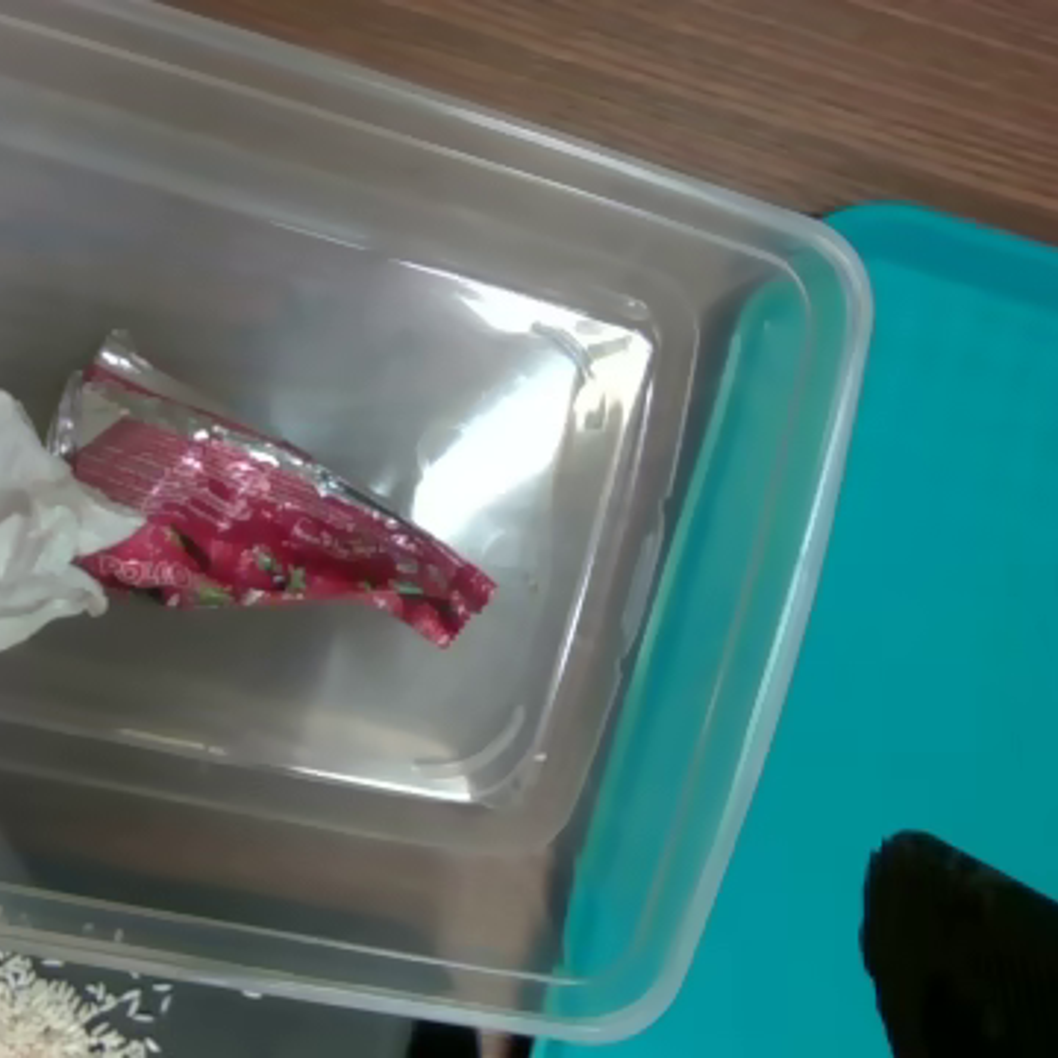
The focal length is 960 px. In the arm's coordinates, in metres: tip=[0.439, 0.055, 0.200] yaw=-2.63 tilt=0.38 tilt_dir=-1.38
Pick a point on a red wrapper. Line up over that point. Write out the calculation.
Red wrapper: pixel (265, 533)
Where the gripper would land: (332, 596)
Gap right in the picture ≈ -0.018 m
Gap up in the picture ≈ 0.018 m
Picture right, in the arm's axes = (cos(yaw), sin(yaw)) = (cos(-2.63), sin(-2.63)) = (-0.872, -0.490)
Picture up, in the arm's axes = (-sin(yaw), cos(yaw)) = (0.490, -0.872)
Move = gap right × picture right + gap up × picture up = -0.018 × (-0.872, -0.490) + 0.018 × (0.490, -0.872) = (0.025, -0.007) m
Target = tip + move = (0.439, 0.055) + (0.025, -0.007) = (0.464, 0.048) m
Length of the move = √(0.025² + (-0.007)²) = 0.026 m
Lined up already (within 0.02 m)? 0.026 ≥ 0.02, so no
